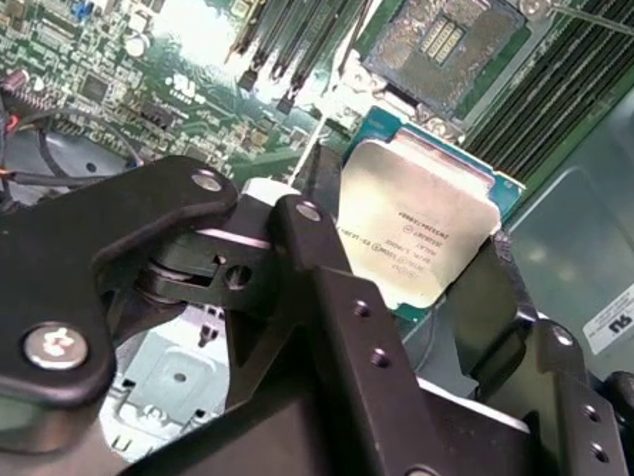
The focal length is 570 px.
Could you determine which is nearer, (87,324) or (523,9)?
(87,324)

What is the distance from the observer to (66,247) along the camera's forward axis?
76 mm

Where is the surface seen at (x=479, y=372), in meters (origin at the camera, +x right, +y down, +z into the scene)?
(0.038, 0.032, 0.129)

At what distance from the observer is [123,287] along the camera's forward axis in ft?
0.30

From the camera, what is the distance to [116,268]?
84 mm

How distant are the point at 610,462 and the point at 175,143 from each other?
10.54 inches

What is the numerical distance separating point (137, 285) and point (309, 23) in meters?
0.19

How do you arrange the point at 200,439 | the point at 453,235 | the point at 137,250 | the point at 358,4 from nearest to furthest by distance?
the point at 200,439 → the point at 137,250 → the point at 453,235 → the point at 358,4

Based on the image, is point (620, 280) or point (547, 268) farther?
point (547, 268)

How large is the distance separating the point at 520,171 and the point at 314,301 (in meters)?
0.24

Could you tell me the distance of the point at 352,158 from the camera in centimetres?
13.7

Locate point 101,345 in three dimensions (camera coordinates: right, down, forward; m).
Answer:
(-0.024, 0.012, 0.066)

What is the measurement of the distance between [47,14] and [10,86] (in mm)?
43

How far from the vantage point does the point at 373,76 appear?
272mm

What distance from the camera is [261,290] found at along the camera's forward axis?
110 mm

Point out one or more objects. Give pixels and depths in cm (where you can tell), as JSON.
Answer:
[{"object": "thin metal lever", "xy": [600, 20]}, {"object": "cpu", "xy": [419, 234], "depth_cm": 14.6}]

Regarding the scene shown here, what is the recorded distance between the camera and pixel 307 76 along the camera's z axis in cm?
27.6

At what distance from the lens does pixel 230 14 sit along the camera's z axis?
267 millimetres
